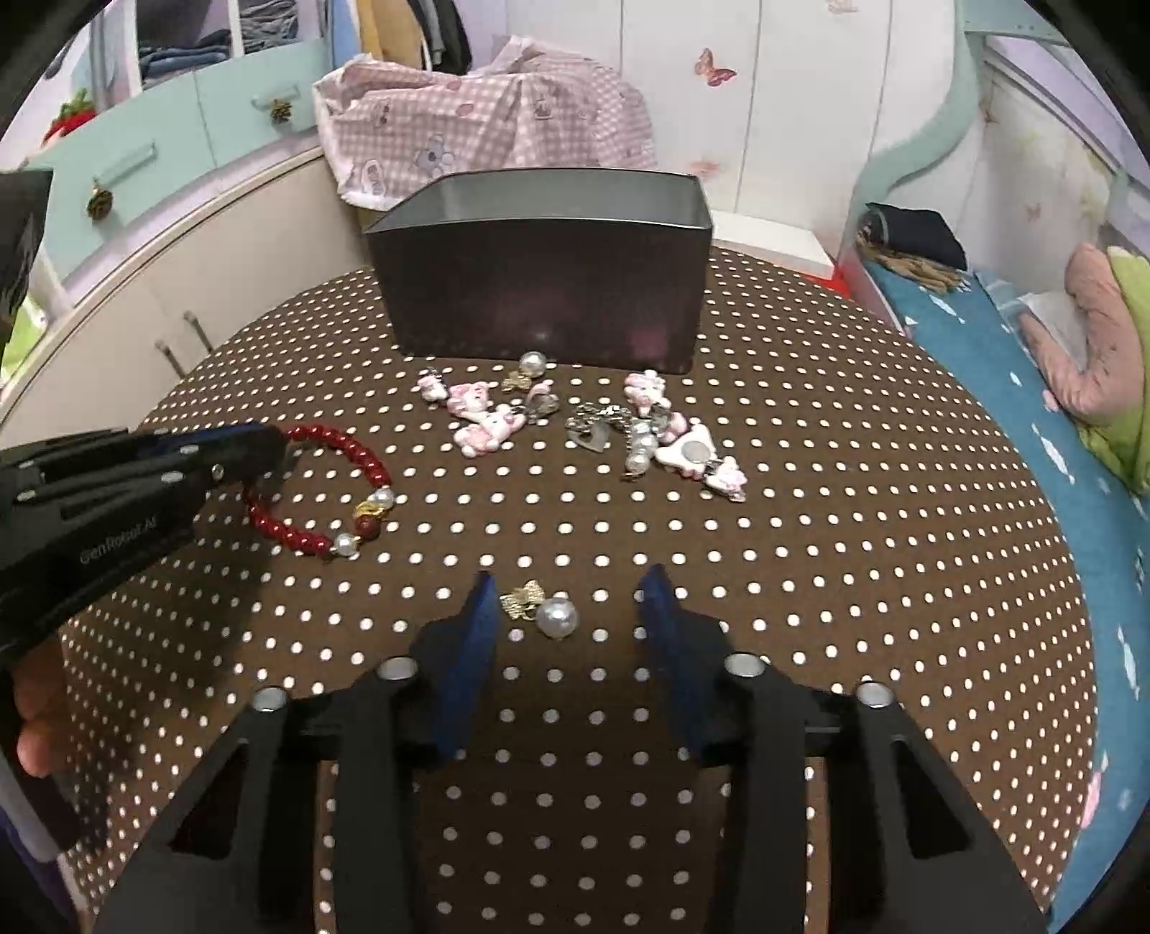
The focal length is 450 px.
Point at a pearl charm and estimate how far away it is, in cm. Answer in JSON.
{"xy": [557, 617], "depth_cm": 11.6}
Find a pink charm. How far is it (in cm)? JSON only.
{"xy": [497, 426], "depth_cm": 16.3}
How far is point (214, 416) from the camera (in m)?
0.193
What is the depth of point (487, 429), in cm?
16.3
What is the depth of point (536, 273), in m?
0.159
